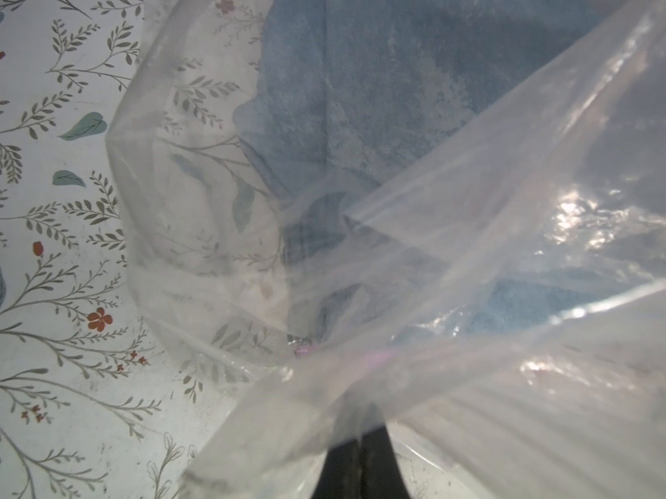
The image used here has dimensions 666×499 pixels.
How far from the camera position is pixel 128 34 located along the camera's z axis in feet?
0.79

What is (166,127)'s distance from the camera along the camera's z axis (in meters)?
0.23

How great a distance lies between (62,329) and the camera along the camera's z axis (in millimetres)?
198

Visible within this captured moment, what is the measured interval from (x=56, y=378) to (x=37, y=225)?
0.322 feet

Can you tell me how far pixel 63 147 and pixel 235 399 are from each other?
0.696 ft

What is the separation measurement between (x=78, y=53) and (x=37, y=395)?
234 mm

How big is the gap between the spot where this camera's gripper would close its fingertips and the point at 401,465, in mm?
120

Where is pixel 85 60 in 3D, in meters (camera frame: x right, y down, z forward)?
(-0.191, -0.139, 0.236)

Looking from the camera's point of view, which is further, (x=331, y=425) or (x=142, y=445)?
(x=142, y=445)

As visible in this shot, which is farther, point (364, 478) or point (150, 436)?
point (150, 436)

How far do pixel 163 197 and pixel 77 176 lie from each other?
58mm

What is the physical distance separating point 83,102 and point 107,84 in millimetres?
21

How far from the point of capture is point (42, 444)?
0.19 meters

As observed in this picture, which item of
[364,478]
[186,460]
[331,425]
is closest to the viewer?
[364,478]

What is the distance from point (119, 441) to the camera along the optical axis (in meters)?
0.18

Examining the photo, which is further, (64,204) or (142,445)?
(64,204)

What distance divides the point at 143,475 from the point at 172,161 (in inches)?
7.84

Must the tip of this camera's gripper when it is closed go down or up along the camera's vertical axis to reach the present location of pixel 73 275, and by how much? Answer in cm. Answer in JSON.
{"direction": "up", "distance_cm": 3.4}

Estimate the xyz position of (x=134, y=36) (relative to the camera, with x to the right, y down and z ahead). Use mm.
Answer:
(-158, -161, 240)

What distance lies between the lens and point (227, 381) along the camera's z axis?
19.2cm

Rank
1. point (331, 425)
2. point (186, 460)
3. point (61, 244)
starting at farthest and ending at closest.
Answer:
1. point (61, 244)
2. point (186, 460)
3. point (331, 425)

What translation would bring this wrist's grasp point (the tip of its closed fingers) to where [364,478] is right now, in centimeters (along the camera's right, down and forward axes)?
(-0.1, -0.2, -3.2)

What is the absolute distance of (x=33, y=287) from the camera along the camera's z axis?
8.01 inches

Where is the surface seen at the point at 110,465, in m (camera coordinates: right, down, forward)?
(-0.134, 0.123, 0.183)

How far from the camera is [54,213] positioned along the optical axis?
21.3cm

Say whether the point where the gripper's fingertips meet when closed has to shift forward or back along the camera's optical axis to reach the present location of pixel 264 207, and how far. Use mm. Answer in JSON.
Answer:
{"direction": "forward", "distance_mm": 123}

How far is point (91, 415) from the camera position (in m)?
0.19
